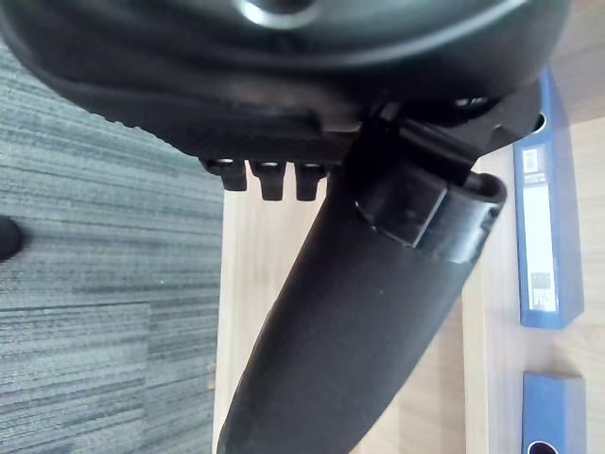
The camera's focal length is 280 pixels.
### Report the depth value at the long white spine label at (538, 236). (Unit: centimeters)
30

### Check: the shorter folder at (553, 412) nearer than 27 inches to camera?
yep

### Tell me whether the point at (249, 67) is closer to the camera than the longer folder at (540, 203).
yep

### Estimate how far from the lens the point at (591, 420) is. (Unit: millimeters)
408

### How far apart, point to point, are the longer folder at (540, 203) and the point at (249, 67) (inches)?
14

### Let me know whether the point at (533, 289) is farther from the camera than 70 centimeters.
nope

